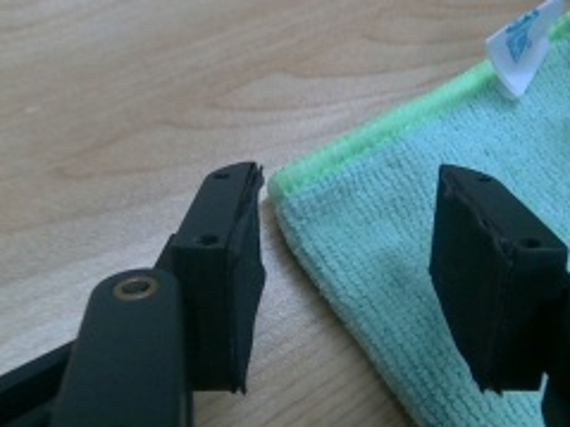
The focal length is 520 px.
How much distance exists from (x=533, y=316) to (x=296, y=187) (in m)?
0.052

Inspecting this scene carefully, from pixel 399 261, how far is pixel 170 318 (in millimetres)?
55

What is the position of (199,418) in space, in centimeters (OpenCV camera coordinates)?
(-1.7, 4.1, 10.4)

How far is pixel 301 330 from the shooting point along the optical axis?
11.5 cm

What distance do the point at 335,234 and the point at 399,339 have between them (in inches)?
0.96

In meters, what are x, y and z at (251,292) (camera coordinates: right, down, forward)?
(-0.006, 0.014, 0.091)

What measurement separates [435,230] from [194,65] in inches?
3.04

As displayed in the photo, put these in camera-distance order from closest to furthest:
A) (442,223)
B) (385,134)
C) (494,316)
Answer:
(494,316) < (442,223) < (385,134)

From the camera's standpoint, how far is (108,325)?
2.59 inches

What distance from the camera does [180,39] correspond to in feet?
0.460

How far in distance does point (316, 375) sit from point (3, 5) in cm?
11.9

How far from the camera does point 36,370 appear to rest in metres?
0.070

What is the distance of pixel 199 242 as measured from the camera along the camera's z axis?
0.078 m

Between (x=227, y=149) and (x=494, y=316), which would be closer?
(x=494, y=316)

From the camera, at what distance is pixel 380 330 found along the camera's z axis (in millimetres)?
101

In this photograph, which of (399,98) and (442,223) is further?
(399,98)

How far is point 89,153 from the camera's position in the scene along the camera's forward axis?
0.402 feet

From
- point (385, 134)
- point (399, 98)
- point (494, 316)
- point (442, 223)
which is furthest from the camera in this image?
point (399, 98)

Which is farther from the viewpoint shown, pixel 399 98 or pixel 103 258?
pixel 399 98

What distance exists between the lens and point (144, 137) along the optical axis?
0.127 meters

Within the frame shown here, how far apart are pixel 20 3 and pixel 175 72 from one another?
0.043 meters

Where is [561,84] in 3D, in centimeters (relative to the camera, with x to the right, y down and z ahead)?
(7.9, -3.7, 14.2)

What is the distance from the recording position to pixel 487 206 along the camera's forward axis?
84mm
